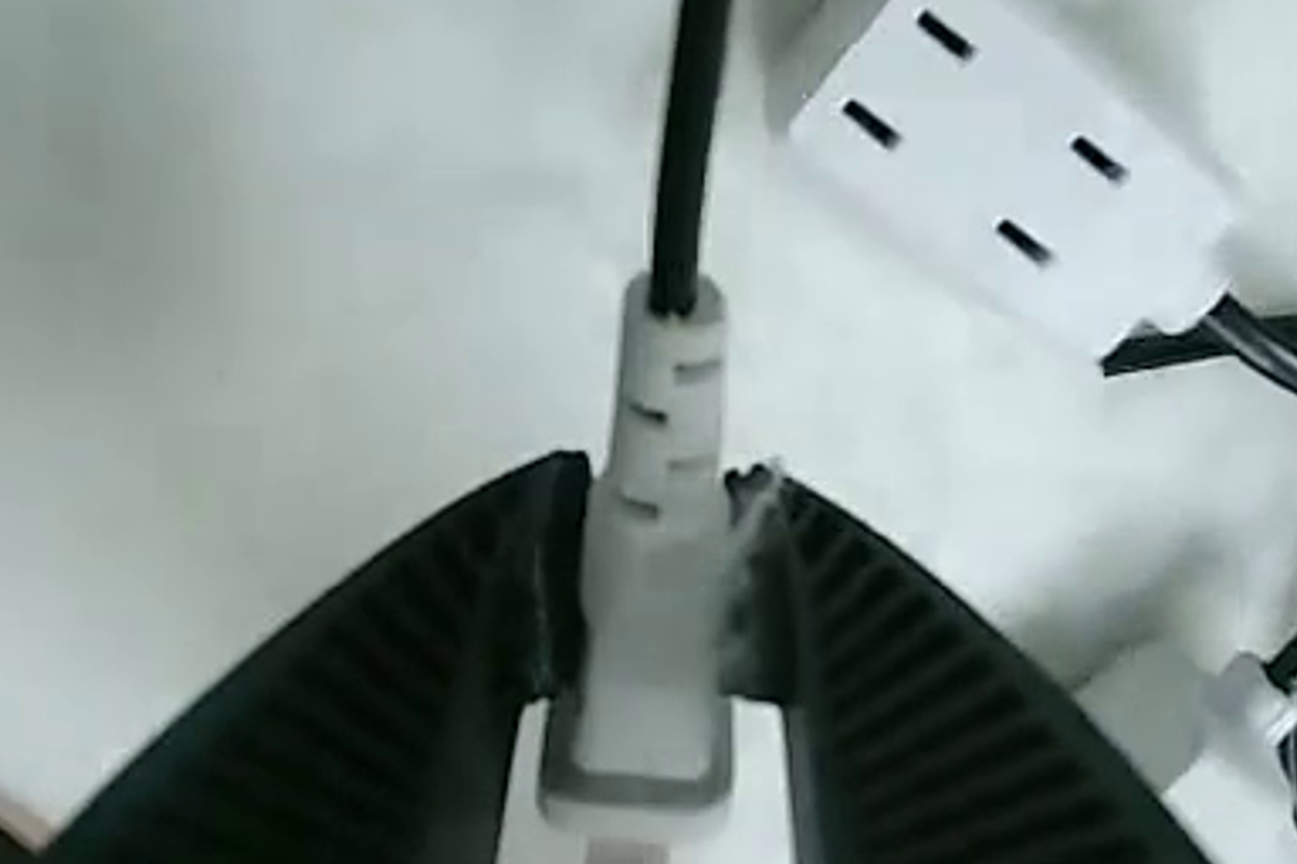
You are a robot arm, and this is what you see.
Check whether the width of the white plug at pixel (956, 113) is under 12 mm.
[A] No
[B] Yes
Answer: A
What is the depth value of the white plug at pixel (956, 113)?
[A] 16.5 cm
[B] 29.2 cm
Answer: A
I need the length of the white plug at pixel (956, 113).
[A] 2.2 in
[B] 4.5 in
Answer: A
